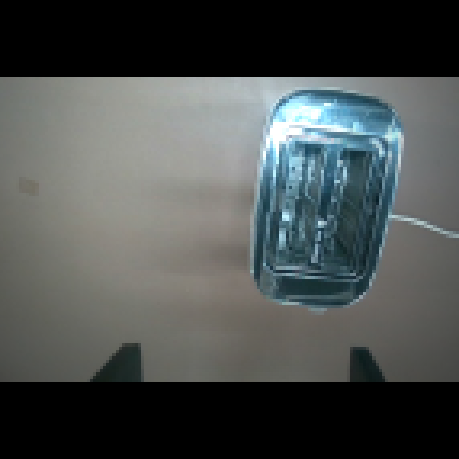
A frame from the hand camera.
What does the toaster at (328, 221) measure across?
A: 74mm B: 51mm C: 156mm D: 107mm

C

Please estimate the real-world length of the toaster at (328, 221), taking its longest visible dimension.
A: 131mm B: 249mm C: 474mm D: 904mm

B

